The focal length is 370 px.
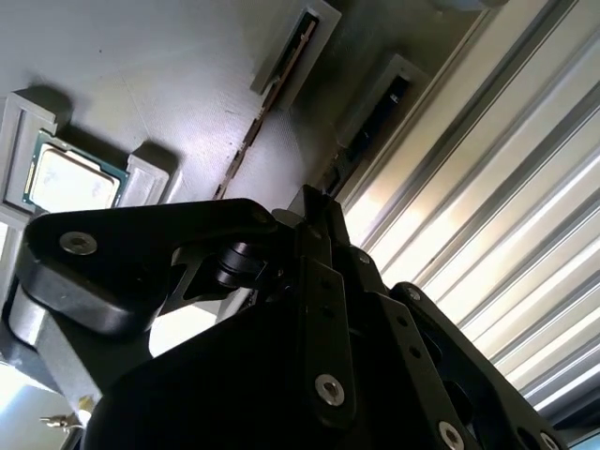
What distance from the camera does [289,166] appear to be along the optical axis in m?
0.163

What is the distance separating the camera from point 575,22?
5.46 inches

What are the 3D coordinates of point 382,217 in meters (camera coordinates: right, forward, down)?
(0.041, 0.181, -0.004)

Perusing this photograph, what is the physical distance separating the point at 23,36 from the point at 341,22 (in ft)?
0.391

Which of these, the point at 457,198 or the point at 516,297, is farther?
the point at 516,297

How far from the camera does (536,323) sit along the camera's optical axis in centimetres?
21.4

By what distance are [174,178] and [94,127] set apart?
39 mm

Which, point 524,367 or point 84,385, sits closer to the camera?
point 84,385

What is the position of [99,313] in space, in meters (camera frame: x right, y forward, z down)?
(-0.036, 0.067, 0.016)

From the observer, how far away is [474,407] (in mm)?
88

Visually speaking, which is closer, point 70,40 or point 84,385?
point 84,385

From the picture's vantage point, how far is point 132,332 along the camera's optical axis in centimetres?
7.1

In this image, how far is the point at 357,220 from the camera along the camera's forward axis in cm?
18.2

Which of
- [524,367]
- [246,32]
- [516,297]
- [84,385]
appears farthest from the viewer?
[524,367]

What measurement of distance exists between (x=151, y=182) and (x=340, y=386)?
12.5 cm

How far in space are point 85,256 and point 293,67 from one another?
0.088m

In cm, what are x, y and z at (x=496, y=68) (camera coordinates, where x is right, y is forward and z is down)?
(7.9, 14.7, -6.2)

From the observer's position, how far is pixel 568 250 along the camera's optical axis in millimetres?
188

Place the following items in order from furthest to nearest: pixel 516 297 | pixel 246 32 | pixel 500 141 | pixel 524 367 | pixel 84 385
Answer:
1. pixel 524 367
2. pixel 516 297
3. pixel 500 141
4. pixel 246 32
5. pixel 84 385

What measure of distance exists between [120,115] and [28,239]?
10.0 centimetres

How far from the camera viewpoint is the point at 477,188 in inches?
6.80

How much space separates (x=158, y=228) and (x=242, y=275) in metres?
0.029

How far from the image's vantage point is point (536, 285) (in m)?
0.200
